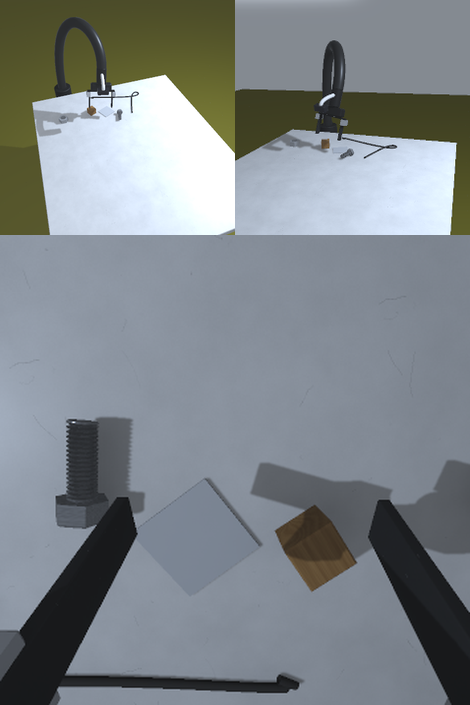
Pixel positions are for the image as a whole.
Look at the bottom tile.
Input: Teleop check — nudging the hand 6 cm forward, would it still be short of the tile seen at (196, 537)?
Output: no
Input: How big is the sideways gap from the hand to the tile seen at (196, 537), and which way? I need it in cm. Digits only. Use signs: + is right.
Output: -3.6
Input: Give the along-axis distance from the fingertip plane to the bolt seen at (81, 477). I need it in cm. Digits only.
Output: 3.7
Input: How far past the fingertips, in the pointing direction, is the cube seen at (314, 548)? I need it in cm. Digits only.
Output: 2.5
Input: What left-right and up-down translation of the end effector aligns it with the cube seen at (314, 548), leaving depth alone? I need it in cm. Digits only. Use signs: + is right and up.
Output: [3.5, -4.2]
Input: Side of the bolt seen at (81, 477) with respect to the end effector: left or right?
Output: left
